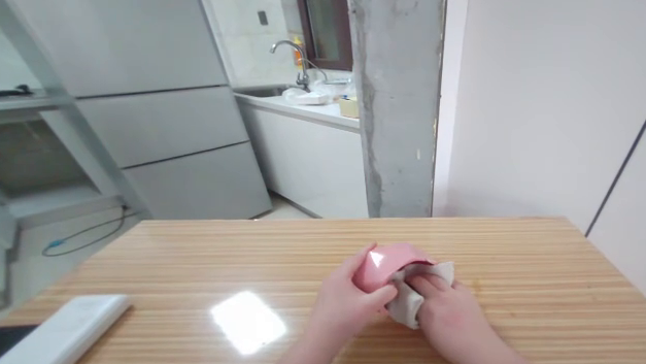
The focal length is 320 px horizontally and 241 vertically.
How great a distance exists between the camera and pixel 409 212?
2.943 ft

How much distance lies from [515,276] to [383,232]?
25.3 cm

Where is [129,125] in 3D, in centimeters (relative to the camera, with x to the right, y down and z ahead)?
(-73.8, -28.8, 151.0)

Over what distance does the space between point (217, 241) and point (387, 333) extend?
1.304 ft

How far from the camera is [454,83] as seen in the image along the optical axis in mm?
649

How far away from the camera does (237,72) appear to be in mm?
2591

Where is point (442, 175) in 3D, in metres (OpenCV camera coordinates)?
(0.312, -0.024, 0.790)

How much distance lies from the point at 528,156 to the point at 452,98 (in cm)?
25.7

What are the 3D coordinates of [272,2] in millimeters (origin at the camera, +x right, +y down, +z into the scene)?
(-262, -1382, 2059)

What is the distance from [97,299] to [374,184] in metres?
0.691

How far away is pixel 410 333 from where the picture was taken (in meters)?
0.350

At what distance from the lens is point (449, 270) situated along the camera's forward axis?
36.0 centimetres

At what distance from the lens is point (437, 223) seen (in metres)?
0.588

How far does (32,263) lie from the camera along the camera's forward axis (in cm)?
209.8

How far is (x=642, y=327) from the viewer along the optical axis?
0.300m

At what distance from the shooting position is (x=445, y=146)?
74.4 centimetres
